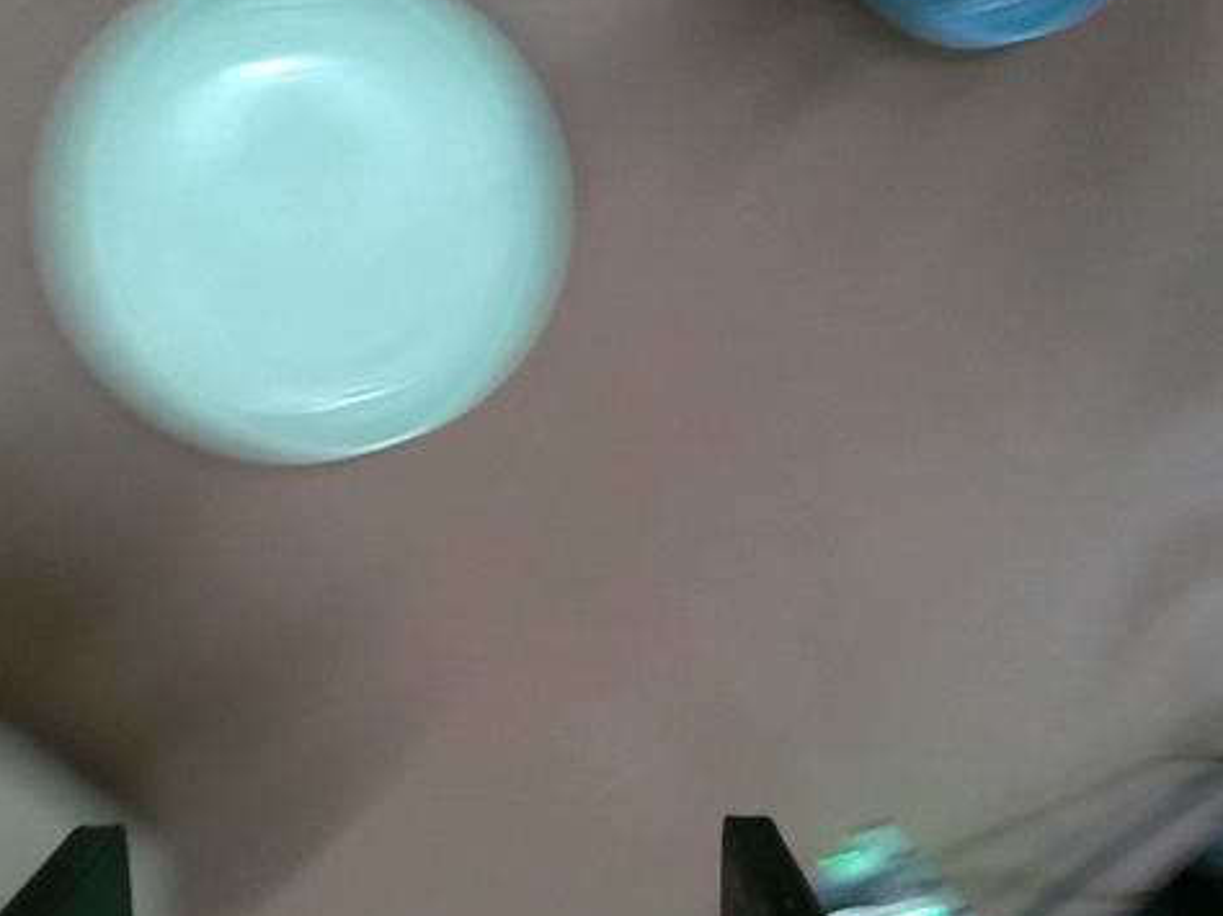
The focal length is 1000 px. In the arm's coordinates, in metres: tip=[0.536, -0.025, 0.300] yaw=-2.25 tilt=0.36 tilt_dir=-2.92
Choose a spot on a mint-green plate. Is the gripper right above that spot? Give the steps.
Mint-green plate: pixel (300, 184)
Going straight down, the gripper lands at: (274, 409)
Error right in the image ~ 0.019 m
Error up in the image ~ 0.094 m
Image right, in the arm's axes = (cos(yaw), sin(yaw)) = (cos(-2.25), sin(-2.25)) = (-0.628, -0.778)
Image up, in the arm's axes = (-sin(yaw), cos(yaw)) = (0.778, -0.628)
Move = error right * image right + error up * image up = 0.019 * (-0.628, -0.778) + 0.094 * (0.778, -0.628) = (0.061, -0.074) m
Goal = tip + move = (0.536, -0.025) + (0.061, -0.074) = (0.597, -0.099) m
Length of the move = sqrt(0.061**2 + (-0.074)**2) = 0.096 m
Lined up (within 0.02 m)? 0.096 >= 0.02, so no
